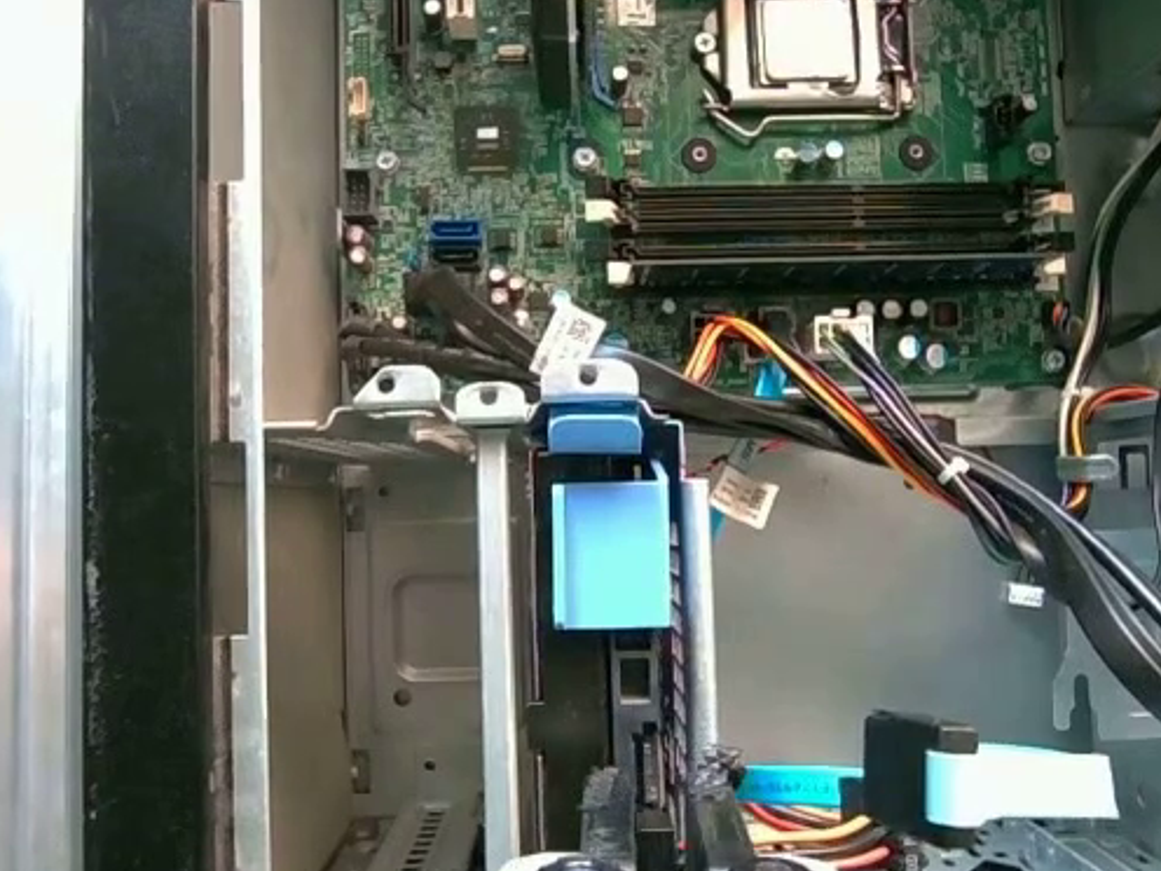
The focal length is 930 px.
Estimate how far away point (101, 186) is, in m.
0.147
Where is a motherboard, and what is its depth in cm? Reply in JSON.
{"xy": [663, 99], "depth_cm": 31.3}
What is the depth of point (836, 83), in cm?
31.1
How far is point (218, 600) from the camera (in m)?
0.149
